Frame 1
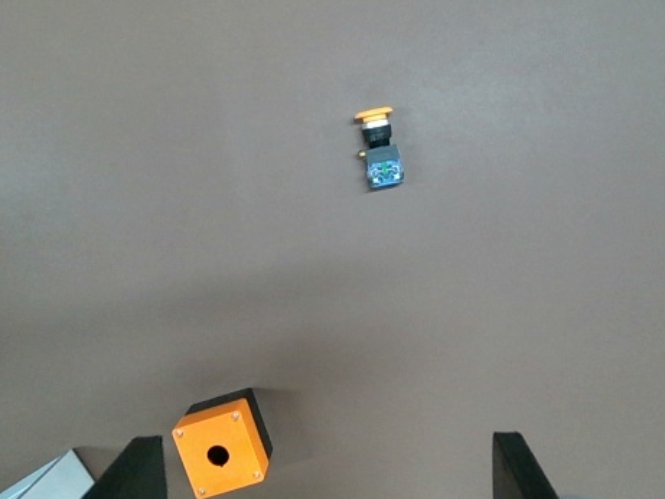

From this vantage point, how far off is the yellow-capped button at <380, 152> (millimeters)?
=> roughly 547 mm
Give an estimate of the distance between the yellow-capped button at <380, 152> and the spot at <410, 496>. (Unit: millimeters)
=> roughly 383 mm
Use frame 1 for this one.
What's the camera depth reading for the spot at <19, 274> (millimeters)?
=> roughly 612 mm
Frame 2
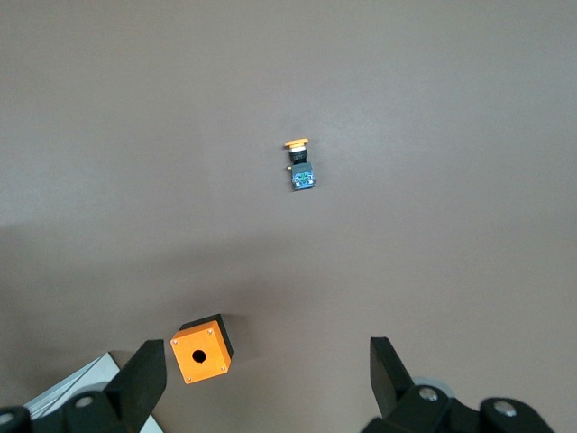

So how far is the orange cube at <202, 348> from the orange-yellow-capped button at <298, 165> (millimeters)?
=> roughly 326 mm
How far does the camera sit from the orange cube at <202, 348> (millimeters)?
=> roughly 546 mm
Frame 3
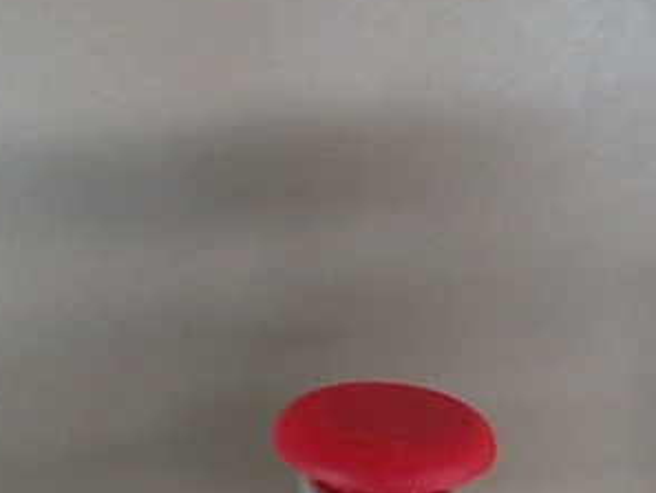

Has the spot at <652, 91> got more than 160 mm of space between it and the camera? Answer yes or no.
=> yes
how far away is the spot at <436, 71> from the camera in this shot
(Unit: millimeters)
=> roughly 248 mm
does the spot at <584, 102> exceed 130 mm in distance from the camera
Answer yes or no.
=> yes
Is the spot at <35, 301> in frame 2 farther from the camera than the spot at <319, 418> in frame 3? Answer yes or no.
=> yes
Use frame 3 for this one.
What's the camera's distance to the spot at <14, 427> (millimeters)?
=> roughly 293 mm
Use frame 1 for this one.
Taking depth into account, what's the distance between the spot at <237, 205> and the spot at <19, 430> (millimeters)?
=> roughly 350 mm
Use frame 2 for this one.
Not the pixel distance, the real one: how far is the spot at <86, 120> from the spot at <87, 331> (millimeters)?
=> roughly 364 mm
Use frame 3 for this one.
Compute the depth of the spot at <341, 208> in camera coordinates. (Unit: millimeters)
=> roughly 260 mm
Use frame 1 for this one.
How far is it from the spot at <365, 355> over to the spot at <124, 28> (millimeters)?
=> roughly 420 mm
